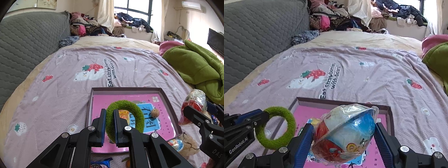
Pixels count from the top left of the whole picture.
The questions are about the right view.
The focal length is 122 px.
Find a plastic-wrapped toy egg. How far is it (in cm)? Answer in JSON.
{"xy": [345, 135], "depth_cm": 9.5}
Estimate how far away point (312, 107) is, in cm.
38.4
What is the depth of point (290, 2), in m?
1.05
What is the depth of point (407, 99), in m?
0.39
